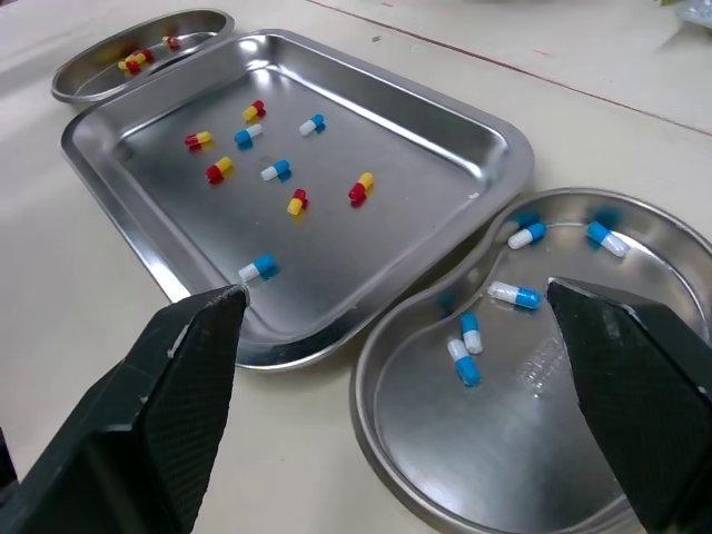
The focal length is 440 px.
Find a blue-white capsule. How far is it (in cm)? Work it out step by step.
Pixel: (596, 230)
Endpoints: (589, 226), (626, 252)
Span in pixels = sqrt((626 - 589)^2 + (252 - 226)^2) = 45 px
Actual span: about 2.1 cm
Distance from the camera = focal length * actual span / span in pixels = 440 * 2.1 / 45 = 20.5 cm
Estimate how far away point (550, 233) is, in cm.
22.3
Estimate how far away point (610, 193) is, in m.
0.211
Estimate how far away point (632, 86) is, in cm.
29.5
